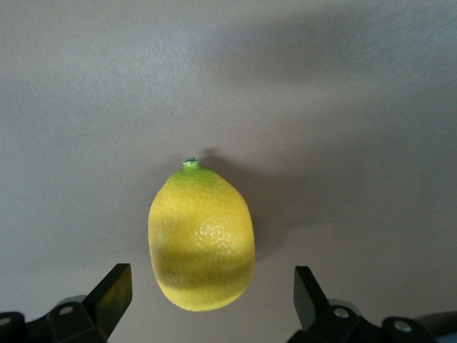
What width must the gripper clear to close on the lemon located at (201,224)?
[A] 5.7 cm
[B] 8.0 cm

A

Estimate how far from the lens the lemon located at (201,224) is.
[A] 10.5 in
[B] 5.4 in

B

